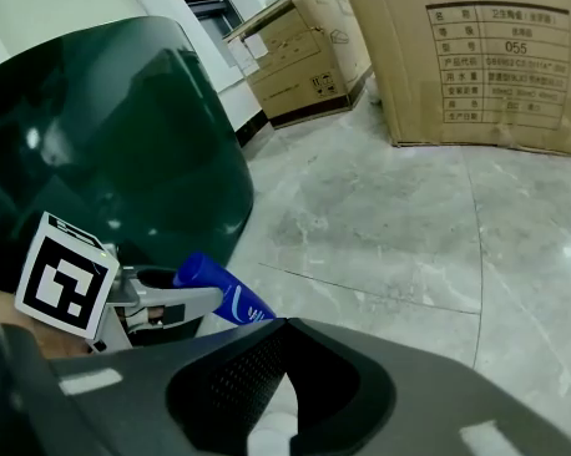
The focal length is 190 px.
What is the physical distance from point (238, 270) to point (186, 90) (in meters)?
0.414

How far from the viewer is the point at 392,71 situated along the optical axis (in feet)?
0.933

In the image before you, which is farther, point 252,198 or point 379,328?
point 252,198

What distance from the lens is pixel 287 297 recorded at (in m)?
0.319

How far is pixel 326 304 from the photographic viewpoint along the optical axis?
278mm

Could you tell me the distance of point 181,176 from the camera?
35.0cm

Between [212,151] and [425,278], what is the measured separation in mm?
480

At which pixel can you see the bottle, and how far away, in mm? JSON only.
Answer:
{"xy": [237, 302], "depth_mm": 225}

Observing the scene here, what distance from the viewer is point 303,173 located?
546 mm

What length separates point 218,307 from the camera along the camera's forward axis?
20.7 centimetres

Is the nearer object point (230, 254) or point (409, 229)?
point (409, 229)

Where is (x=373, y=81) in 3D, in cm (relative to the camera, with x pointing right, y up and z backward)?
(35.3, 59.8, -61.3)

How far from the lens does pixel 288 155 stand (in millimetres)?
679

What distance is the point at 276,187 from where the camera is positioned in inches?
22.35

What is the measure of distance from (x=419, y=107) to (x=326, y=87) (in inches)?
19.55

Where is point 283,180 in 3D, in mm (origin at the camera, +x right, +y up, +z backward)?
(-6, 150, -577)

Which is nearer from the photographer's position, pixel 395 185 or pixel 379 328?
pixel 379 328

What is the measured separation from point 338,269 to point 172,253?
318 millimetres
